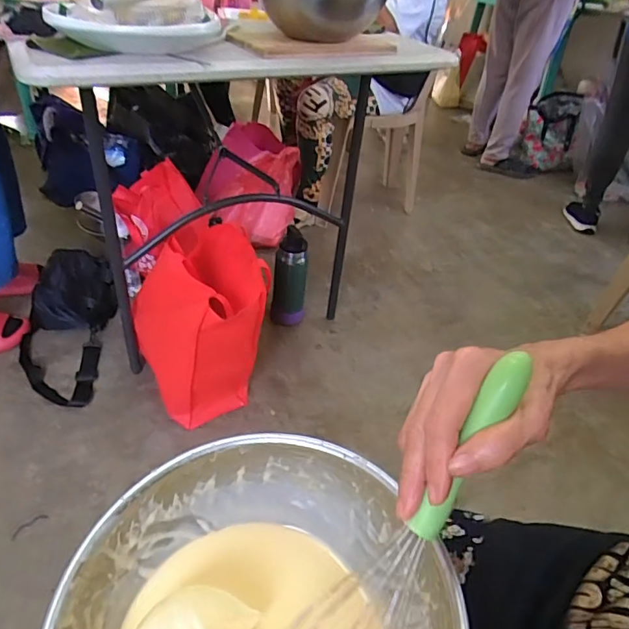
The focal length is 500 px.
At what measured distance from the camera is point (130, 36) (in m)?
0.692

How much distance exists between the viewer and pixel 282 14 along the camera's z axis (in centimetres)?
84.0

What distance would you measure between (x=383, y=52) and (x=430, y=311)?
0.889m

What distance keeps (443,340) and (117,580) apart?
1.268m

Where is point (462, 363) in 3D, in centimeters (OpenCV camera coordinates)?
(8.4, 2.8, 28.5)

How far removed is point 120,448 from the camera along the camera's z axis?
109.9cm

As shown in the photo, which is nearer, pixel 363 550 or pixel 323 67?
pixel 363 550

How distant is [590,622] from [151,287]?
926 millimetres

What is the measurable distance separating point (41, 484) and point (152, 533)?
76.7 centimetres

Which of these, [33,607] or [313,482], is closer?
[313,482]

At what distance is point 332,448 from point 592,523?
1.068m

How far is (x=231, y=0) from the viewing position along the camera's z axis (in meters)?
1.276

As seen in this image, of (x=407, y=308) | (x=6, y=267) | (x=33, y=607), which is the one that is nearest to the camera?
(x=33, y=607)

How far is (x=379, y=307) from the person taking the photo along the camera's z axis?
159.5 centimetres

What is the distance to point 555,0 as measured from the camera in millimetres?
2126

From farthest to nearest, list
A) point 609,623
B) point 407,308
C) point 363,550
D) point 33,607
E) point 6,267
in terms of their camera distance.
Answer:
point 407,308 > point 6,267 > point 33,607 > point 363,550 > point 609,623

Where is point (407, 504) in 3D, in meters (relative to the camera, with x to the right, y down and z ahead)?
(0.053, 0.107, 0.283)

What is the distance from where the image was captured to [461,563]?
40.5cm

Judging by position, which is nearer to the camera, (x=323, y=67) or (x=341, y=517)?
(x=341, y=517)

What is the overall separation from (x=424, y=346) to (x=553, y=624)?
110.9 centimetres

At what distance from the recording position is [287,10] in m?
0.815

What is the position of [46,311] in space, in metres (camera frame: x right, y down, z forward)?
(-0.730, -0.009, 1.337)

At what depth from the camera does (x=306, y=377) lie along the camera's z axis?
51.68 inches
